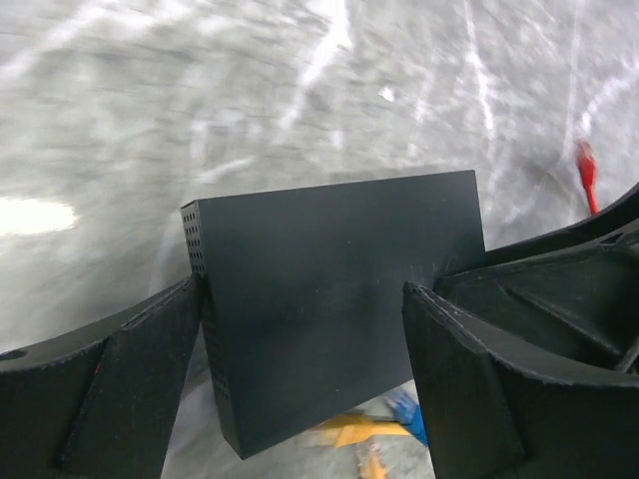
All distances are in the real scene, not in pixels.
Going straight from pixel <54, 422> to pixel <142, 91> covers 13 centimetres.
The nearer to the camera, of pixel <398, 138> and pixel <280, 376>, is pixel <280, 376>.
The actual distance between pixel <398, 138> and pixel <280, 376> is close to 15 centimetres.
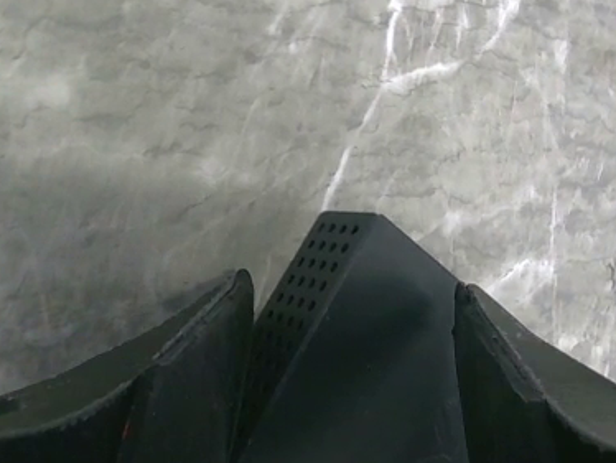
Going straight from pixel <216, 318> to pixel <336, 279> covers 3 centimetres.
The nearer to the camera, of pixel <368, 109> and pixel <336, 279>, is pixel <336, 279>.
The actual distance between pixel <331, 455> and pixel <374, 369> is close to 2 centimetres.
